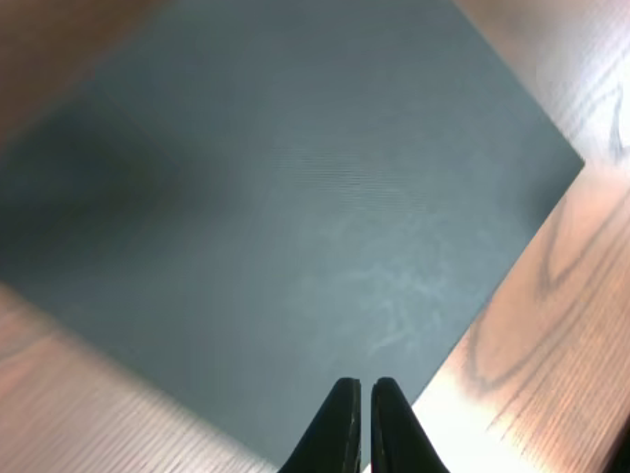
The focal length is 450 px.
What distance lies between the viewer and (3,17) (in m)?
0.22

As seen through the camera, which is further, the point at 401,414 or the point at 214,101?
the point at 214,101

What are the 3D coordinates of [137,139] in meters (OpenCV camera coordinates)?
(-0.060, -0.033, 0.160)

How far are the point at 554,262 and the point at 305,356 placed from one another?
0.807 ft

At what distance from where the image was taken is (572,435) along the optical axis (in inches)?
13.23

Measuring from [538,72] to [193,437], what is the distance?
0.34 metres

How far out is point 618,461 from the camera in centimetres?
34.8

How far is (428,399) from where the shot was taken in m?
0.29

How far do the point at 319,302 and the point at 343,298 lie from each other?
11mm

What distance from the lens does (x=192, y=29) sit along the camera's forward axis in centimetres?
16.5

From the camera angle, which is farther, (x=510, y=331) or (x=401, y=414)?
(x=510, y=331)

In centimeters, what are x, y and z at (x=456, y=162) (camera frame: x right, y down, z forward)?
(6.4, -3.3, 19.5)

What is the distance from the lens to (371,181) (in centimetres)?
18.4

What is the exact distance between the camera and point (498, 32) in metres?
0.32

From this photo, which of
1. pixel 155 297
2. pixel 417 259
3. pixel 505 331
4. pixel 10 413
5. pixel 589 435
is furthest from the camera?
pixel 589 435

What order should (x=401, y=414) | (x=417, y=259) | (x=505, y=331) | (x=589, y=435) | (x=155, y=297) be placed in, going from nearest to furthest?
1. (x=401, y=414)
2. (x=155, y=297)
3. (x=417, y=259)
4. (x=505, y=331)
5. (x=589, y=435)

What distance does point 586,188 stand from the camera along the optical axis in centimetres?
34.2

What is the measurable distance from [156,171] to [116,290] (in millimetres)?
43

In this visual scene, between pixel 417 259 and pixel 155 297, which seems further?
pixel 417 259

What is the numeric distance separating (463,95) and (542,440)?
0.916 feet

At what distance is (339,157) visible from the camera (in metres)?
0.18

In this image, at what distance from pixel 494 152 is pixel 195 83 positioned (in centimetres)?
13.1

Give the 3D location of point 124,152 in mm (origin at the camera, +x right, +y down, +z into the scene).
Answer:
(-64, -28, 159)
